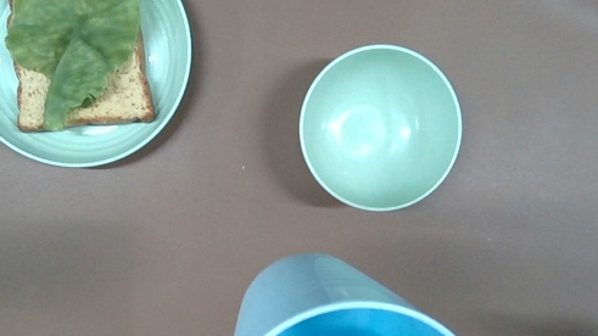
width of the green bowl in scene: 14 cm
